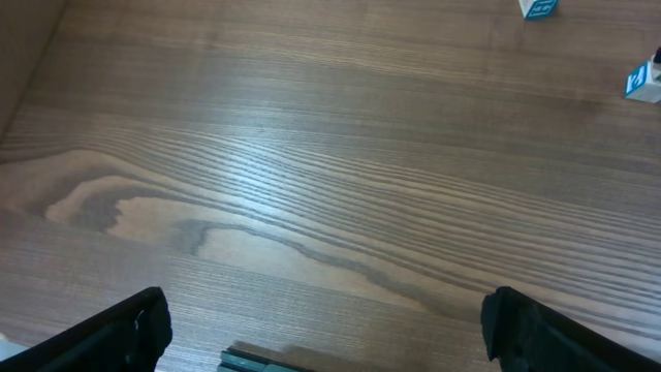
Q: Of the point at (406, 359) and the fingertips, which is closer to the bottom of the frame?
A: The point at (406, 359) is nearer the bottom of the frame than the fingertips.
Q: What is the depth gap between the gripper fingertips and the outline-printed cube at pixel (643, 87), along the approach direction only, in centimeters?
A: 29.3 cm or so.
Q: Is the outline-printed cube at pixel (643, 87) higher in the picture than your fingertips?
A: Yes.
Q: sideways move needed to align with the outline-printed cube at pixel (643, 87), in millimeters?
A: Estimate: 331 mm right.
